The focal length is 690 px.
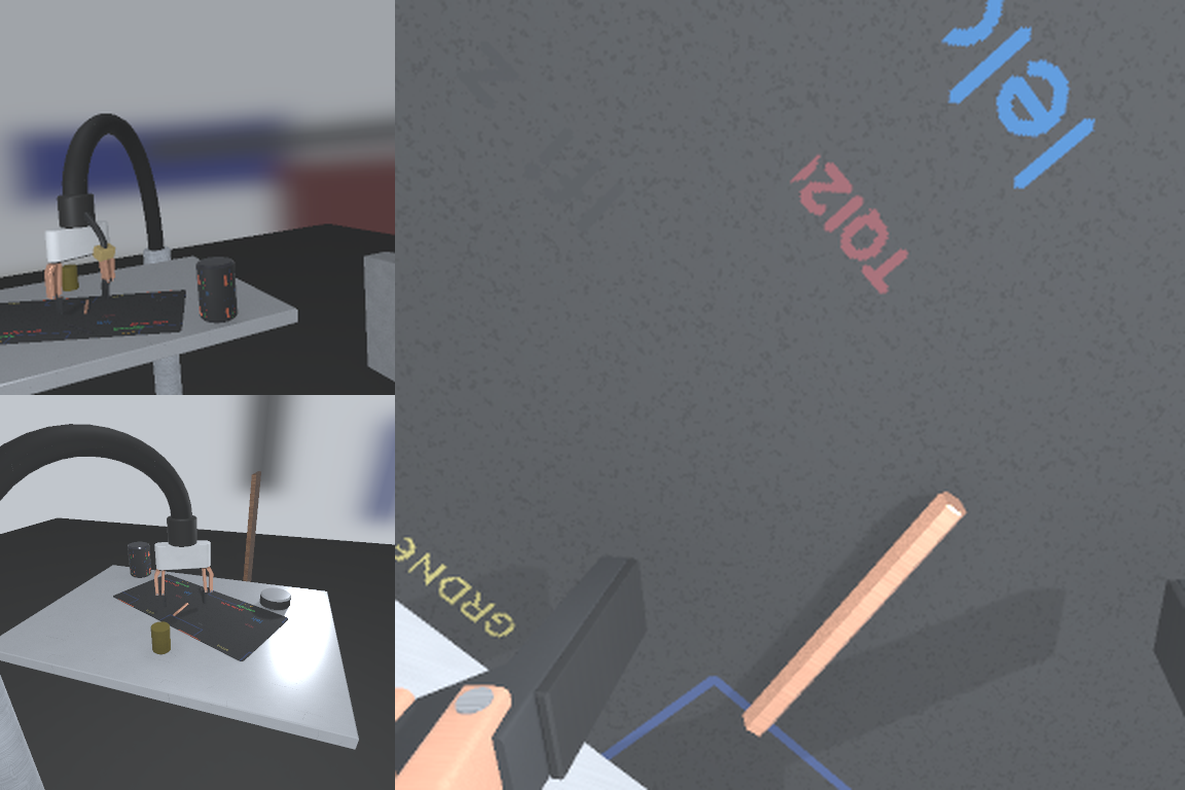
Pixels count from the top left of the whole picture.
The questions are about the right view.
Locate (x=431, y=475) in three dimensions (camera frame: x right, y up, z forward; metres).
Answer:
(-0.071, -0.016, 0.155)

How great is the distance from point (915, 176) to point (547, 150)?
2.49 inches

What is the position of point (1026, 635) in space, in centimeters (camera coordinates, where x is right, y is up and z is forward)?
(5.3, -5.4, 14.7)

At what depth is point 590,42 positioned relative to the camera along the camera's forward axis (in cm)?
11.9

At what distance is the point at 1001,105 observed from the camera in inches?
4.35

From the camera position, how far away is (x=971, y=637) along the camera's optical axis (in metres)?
0.150

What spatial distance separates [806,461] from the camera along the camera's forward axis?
140 millimetres

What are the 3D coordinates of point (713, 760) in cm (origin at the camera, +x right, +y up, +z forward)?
(-1.7, -8.9, 17.4)

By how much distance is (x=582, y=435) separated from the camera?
146 millimetres

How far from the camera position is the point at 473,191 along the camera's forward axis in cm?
13.1

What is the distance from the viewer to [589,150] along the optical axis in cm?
12.5

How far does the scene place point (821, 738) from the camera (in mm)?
166

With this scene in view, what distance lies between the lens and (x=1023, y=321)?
0.402 feet
